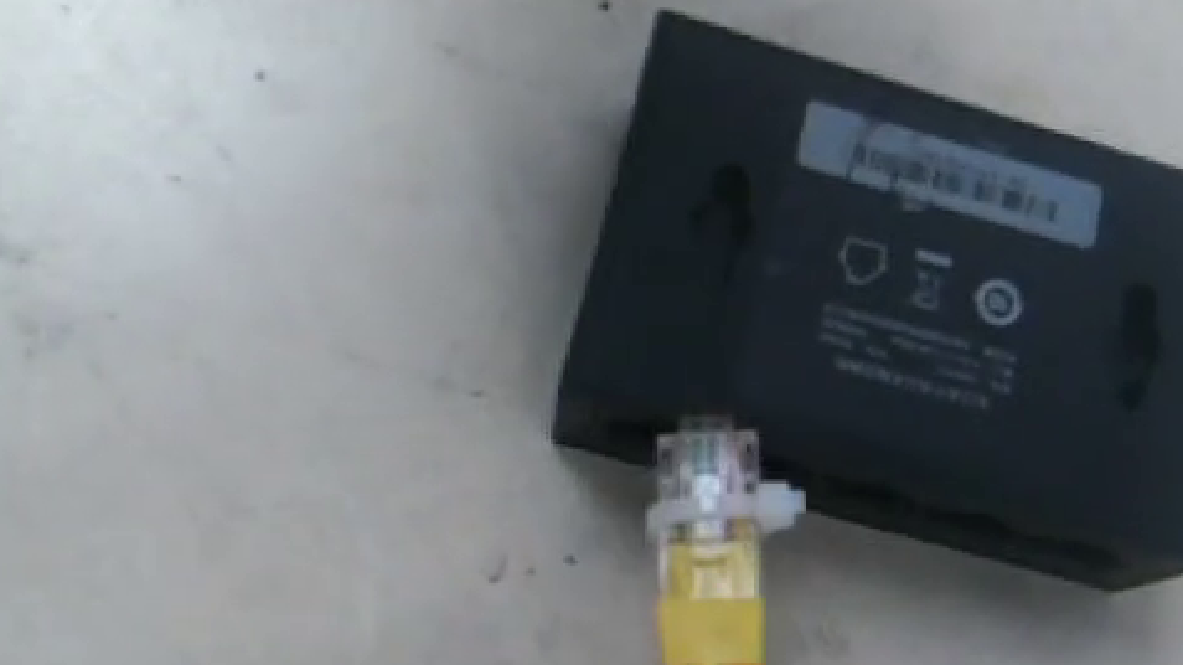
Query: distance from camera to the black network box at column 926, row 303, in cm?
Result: 14.9 cm
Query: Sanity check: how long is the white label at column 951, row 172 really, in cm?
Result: 3.9 cm
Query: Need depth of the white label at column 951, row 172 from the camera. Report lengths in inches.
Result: 6.0 in
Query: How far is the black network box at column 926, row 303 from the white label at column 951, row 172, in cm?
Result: 1.8 cm
